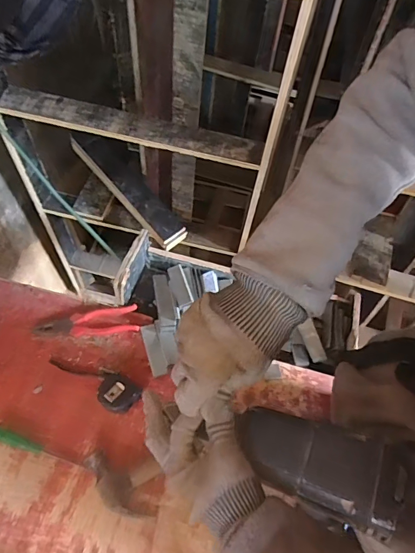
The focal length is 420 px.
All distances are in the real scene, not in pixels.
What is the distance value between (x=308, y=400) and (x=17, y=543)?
52.3 centimetres

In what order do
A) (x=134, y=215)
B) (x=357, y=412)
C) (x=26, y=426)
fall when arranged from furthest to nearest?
(x=134, y=215) → (x=26, y=426) → (x=357, y=412)

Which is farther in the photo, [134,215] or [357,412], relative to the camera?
[134,215]

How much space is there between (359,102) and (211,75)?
1.198m

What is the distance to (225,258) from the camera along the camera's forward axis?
3.508ft

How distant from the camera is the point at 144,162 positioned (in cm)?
104.2

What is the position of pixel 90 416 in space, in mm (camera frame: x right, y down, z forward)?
(-204, 243, 724)

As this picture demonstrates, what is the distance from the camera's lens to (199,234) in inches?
41.84

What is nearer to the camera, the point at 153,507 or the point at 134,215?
the point at 153,507

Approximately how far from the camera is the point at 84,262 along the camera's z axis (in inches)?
52.03

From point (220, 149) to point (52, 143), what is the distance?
26.47 inches

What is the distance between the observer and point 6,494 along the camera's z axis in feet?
2.159

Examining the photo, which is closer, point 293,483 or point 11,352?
point 293,483

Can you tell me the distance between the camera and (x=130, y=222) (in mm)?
1059

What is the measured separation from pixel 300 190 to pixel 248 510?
275 mm

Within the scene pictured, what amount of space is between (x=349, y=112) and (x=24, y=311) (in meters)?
0.680

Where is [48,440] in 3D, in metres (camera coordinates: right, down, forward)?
(-0.265, 0.274, 0.695)

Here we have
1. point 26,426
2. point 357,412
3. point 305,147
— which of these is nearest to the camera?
point 357,412

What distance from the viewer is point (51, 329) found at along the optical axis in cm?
78.6

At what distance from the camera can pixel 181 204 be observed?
1.026m

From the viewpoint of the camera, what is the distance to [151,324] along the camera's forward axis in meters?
0.816

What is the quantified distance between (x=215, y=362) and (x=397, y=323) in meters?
1.326

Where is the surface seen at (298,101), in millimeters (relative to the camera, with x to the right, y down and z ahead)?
(426, -823, 1957)
